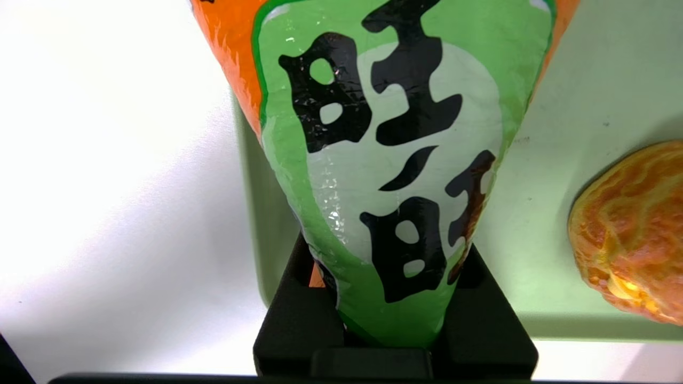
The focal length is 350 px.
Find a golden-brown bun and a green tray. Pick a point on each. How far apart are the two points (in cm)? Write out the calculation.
Golden-brown bun: at (627, 209), depth ≈ 13.1 cm
Green tray: at (605, 110), depth ≈ 13.6 cm
Difference in the image plane ≈ 4.0 cm
Depth difference = 13.6 − 13.1 = 0.5 cm
Distance = √(difference in the image plane² + depth difference²) = √(4.0² + 0.5²) = 4.0 cm
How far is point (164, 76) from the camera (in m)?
0.131
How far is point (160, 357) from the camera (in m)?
0.211
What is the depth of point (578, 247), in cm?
15.4
